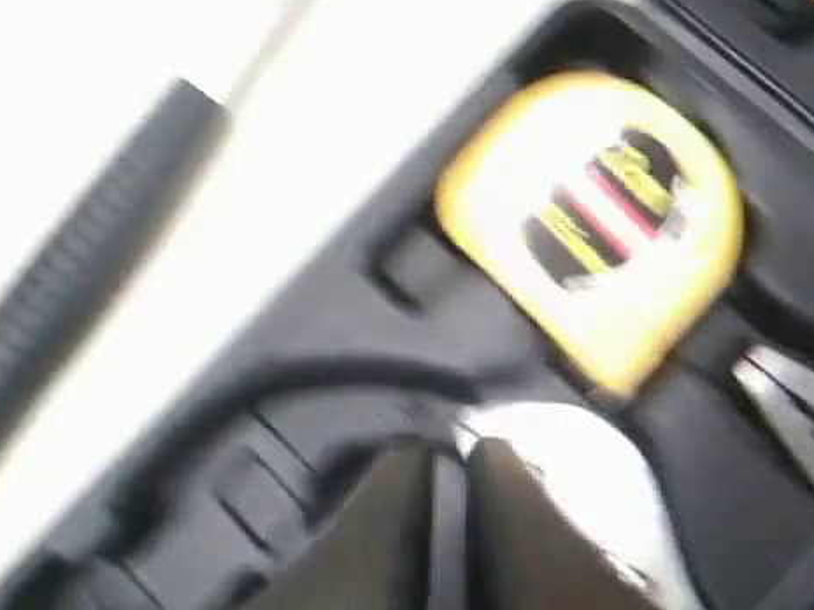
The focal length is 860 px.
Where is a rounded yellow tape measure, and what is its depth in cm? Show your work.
Position in the image: (590, 197)
Edges: (500, 110), (702, 312)
Apparent span = sqrt((702 - 500)^2 + (312 - 110)^2) = 286 px
True span ≈ 6.7 cm
Distance from the camera = focal length * true span / apparent span = 860 * 6.7 / 286 = 20.1 cm
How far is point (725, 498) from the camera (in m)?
0.187
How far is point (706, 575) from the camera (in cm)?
18.4
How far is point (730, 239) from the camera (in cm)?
19.2
